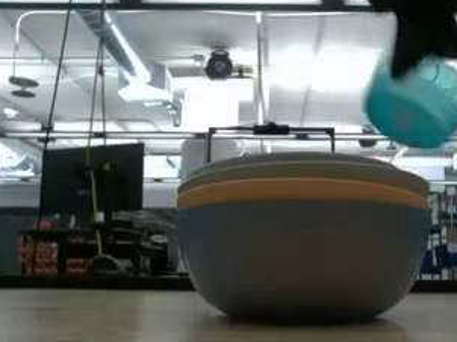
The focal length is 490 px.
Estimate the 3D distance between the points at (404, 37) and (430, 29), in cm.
2.4
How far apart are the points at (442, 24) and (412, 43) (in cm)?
4.0
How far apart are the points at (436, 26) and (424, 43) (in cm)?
1.8
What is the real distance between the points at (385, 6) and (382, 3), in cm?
0.5
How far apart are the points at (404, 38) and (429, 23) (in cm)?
2.5
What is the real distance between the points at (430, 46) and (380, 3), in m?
0.099
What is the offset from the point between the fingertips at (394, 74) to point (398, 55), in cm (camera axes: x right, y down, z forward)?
0.3, -1.7, -0.7
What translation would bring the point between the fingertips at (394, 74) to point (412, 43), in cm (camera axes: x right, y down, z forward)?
1.4, -2.6, -1.5
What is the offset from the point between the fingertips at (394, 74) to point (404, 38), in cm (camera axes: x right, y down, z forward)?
0.8, -3.2, -1.0
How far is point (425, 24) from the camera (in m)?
0.458
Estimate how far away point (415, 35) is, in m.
0.465
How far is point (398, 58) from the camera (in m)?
0.475
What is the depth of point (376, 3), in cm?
54.2
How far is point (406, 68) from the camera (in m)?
0.480
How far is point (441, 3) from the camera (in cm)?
44.9
